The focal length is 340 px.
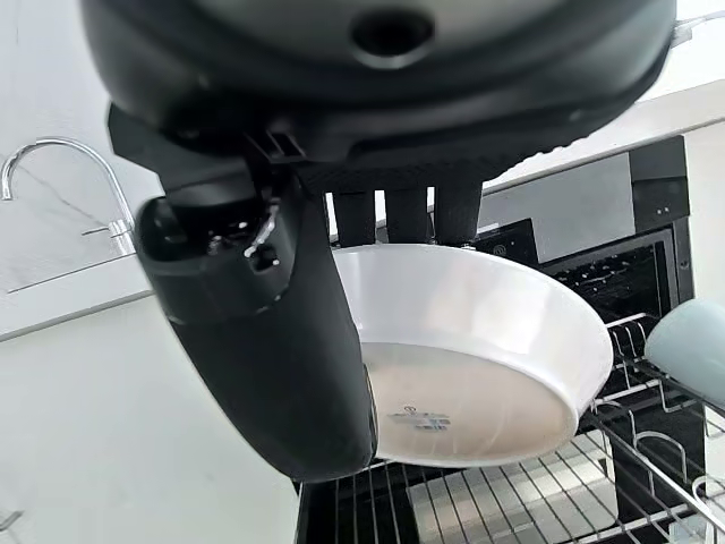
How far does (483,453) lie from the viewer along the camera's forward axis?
0.213m

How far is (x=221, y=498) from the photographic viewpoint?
1.480 feet

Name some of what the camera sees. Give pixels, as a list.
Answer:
- white shallow dish (476, 364)

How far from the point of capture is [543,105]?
0.049m

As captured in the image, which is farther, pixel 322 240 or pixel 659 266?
pixel 659 266

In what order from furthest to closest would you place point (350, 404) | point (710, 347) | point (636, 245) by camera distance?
1. point (636, 245)
2. point (710, 347)
3. point (350, 404)

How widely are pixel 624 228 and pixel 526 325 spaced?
1.224 feet

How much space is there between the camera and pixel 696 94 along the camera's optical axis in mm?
355

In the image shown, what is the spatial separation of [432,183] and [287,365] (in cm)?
5.9

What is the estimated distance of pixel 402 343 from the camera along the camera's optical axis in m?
0.124

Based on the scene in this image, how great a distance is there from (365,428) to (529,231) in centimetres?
37.1

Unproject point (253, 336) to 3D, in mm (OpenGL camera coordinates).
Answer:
(-21, -10, -67)

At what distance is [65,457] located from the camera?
1.432ft

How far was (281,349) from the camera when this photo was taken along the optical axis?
0.231 ft

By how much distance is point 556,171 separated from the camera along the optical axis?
0.369 metres

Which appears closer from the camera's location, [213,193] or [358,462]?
[213,193]

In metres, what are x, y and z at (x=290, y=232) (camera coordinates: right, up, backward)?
(-0.013, 0.010, -0.066)

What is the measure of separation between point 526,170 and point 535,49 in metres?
0.362
